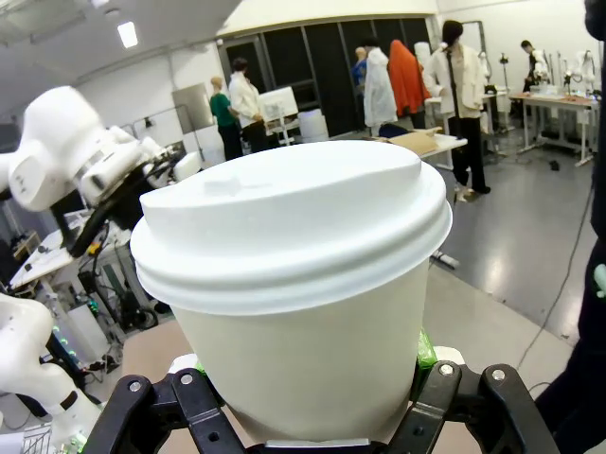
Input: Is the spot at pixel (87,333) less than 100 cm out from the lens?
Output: no
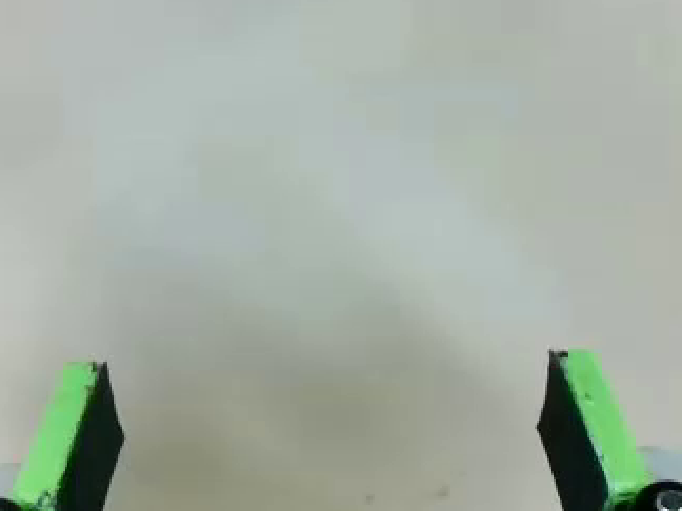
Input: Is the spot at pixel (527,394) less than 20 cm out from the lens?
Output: no
